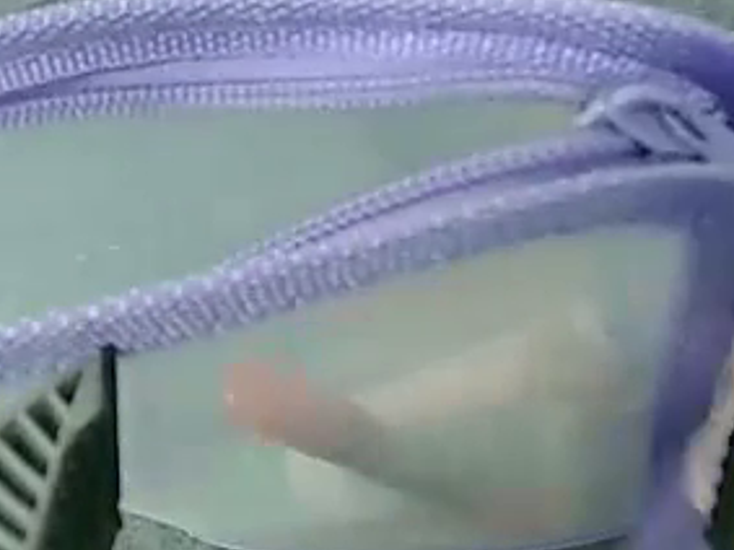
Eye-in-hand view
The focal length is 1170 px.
Which lies at a shorter distance from the camera: the surface at 405,343 or the surface at 613,138?
the surface at 613,138

Camera-to-surface at 418,263 range?
4.8 inches

Depth to the surface at 615,211, please.
4.7 inches

What distance separates the surface at 525,227 from the camera?
4.7 inches

Depth of the surface at 545,208 from the viewer?
4.6 inches

